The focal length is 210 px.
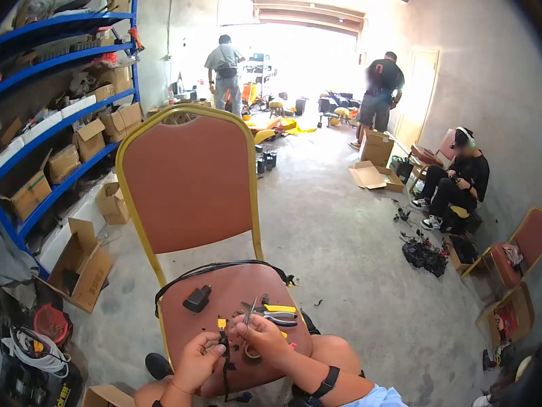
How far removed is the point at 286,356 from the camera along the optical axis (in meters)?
0.323

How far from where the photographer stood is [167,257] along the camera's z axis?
1159 millimetres

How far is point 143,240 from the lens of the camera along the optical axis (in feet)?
1.766

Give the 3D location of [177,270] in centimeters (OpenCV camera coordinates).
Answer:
(-53.5, 38.3, 106.4)

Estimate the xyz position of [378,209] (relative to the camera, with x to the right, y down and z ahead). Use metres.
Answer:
(0.936, 0.048, 1.649)

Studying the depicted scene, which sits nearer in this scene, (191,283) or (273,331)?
(273,331)

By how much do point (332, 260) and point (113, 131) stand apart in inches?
70.06

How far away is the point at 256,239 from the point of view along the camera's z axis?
712 millimetres

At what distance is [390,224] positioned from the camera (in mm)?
1517

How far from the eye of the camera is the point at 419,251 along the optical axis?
122.0cm

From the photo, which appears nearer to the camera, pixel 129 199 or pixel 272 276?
pixel 129 199

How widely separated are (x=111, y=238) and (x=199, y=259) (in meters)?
0.722

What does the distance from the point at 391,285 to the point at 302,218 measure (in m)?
0.789

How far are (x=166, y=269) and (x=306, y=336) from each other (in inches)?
36.93

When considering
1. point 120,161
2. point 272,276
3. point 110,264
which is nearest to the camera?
point 120,161

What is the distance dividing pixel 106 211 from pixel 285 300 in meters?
1.449

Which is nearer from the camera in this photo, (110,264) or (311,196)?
(110,264)

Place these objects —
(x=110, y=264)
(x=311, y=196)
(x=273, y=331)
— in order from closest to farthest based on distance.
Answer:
(x=273, y=331), (x=110, y=264), (x=311, y=196)

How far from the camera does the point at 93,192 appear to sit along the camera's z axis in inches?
45.22

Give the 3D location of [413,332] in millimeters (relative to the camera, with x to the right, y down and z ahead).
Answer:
(855, 749, 831)

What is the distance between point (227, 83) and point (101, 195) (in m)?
2.109

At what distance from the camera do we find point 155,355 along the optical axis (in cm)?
66.2

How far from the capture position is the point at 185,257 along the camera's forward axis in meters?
1.174
